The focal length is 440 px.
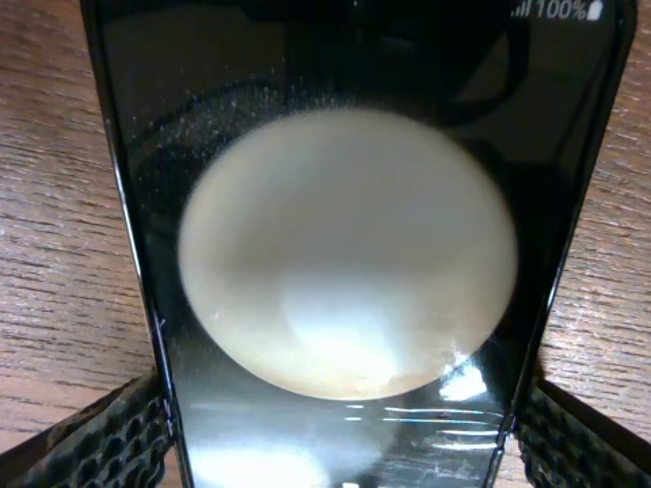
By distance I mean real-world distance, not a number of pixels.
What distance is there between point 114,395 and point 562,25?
9.4 cm

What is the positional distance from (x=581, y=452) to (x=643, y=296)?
0.03 meters

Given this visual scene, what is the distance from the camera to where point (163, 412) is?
95 millimetres

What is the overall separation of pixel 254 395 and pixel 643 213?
0.08 meters

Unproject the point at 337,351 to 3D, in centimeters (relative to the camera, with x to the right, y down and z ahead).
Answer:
(0.2, 2.0, 8.2)

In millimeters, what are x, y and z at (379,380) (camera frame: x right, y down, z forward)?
(11, 26, 85)

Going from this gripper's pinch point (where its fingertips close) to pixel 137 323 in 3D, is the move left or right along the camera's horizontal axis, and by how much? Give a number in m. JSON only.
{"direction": "left", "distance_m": 0.044}

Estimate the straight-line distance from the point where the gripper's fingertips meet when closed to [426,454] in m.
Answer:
0.02

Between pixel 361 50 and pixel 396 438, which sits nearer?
pixel 361 50

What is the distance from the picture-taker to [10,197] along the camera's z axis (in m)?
0.08

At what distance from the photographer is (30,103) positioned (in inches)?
2.92

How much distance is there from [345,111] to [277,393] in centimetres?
5.7

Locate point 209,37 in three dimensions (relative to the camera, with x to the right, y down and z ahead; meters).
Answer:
(-0.016, -0.029, 0.062)

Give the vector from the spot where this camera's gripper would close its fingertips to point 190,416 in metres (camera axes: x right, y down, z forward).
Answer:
(-0.034, 0.003, 0.001)

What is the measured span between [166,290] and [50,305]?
2.9 cm

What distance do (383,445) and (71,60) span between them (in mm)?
93

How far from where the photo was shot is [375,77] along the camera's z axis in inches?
2.44

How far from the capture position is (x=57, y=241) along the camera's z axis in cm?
8.5

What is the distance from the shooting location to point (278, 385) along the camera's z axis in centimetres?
8.8

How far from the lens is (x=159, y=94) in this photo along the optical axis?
0.218ft

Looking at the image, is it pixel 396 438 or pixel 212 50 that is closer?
pixel 212 50

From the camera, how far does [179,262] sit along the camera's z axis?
0.08 m

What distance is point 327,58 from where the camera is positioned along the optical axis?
2.42 inches
